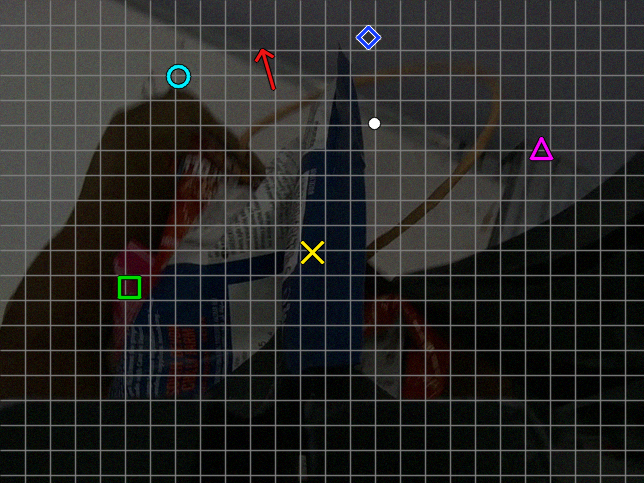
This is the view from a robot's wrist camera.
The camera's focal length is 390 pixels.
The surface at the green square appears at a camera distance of 18.1 centimetres.
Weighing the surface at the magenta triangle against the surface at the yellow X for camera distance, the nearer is the surface at the yellow X.
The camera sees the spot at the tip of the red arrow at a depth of 52.8 centimetres.
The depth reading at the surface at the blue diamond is 46.2 centimetres.
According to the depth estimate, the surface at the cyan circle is 47.5 centimetres from the camera.
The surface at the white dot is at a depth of 50.5 centimetres.
